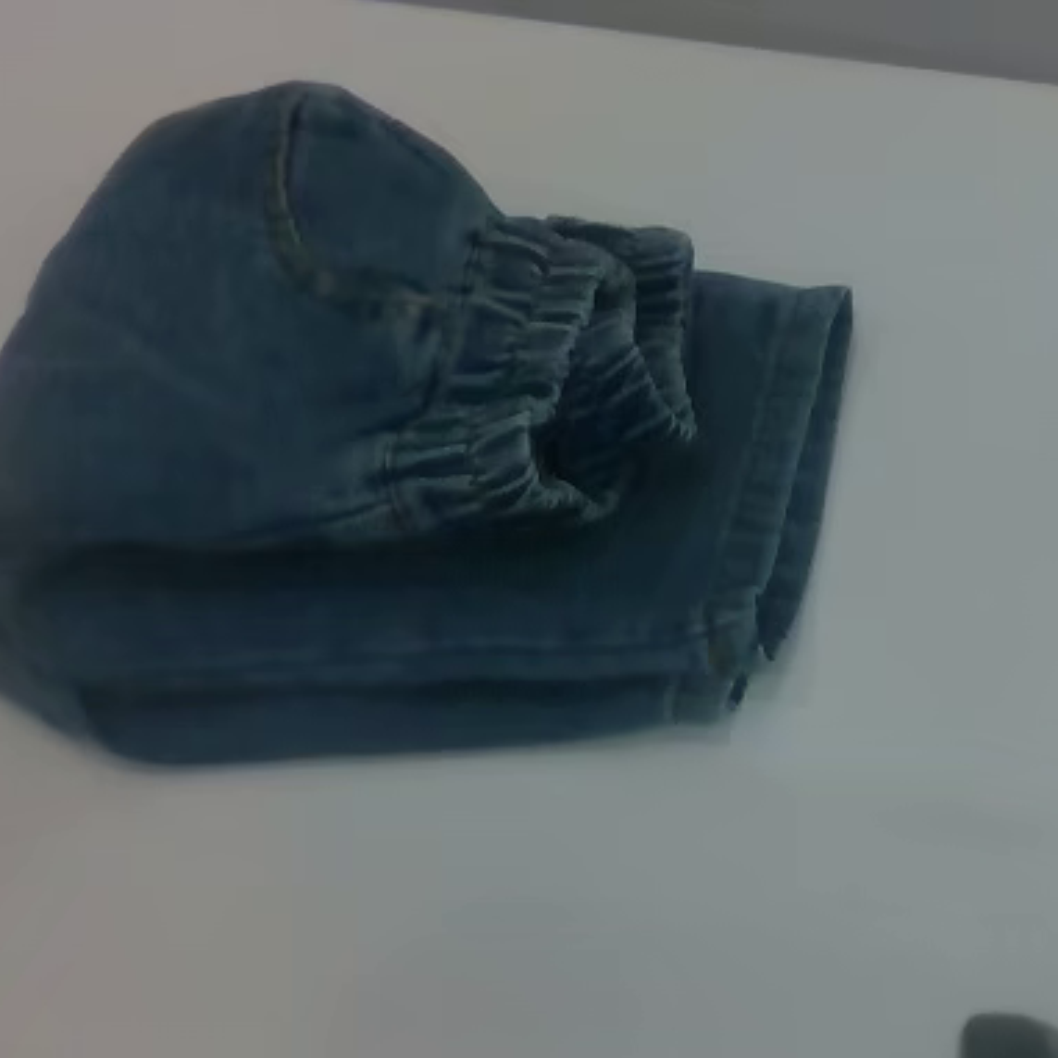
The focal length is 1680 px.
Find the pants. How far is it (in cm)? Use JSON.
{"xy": [245, 440], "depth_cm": 53.2}
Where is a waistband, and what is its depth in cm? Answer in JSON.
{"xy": [520, 376], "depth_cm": 52.5}
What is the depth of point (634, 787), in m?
0.531
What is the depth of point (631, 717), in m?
0.532
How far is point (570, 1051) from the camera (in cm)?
48.1
